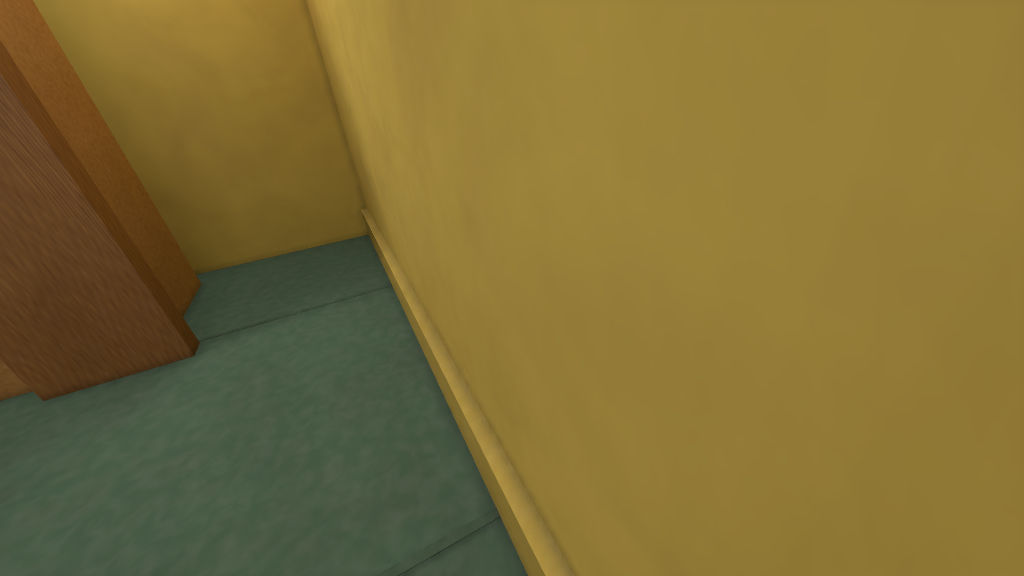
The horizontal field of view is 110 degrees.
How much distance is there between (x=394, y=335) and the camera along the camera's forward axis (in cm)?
148.9

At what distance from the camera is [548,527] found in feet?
2.075

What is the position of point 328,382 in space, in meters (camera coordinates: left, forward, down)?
(0.651, 1.278, 0.335)

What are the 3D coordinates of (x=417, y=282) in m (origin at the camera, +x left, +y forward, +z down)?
(0.326, 1.241, -0.019)

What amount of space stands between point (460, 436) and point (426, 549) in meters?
0.291

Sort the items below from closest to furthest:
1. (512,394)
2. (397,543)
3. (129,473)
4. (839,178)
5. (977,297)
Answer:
(977,297)
(839,178)
(512,394)
(397,543)
(129,473)

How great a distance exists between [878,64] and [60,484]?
5.766 ft

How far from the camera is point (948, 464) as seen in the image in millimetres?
124

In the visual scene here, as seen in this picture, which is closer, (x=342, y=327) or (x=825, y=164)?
(x=825, y=164)

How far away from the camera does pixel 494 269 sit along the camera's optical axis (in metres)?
0.485

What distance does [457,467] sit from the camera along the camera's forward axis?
0.955 meters

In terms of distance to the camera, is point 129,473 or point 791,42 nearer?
point 791,42

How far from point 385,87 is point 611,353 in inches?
29.94

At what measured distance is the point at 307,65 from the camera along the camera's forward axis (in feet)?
6.650

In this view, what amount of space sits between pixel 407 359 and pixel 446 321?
0.493 m

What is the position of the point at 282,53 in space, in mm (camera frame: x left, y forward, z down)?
(1248, 1959, -1275)

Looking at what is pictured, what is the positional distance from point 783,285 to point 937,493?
3.41 inches

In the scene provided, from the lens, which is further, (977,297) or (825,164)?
(825,164)

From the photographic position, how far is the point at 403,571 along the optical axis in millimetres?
755

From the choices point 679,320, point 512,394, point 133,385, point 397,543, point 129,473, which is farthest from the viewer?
point 133,385

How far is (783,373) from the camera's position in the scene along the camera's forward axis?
6.56 inches

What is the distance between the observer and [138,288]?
4.279 feet

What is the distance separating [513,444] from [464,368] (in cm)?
27.8
